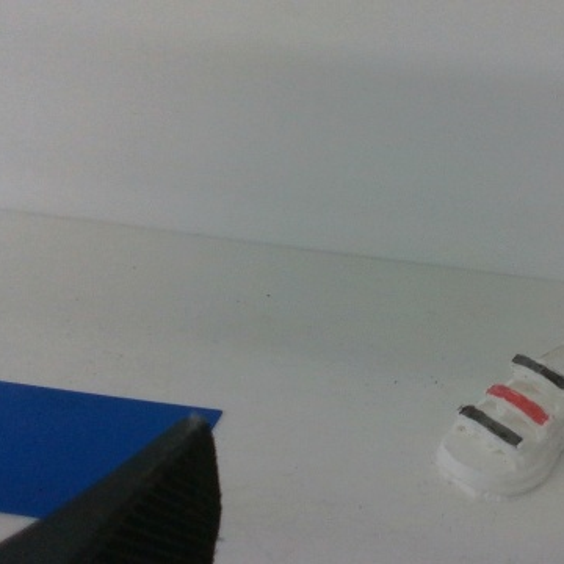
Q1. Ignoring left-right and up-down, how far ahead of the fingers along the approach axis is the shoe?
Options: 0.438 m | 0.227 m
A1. 0.227 m

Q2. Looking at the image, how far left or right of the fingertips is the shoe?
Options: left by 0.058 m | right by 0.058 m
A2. right by 0.058 m

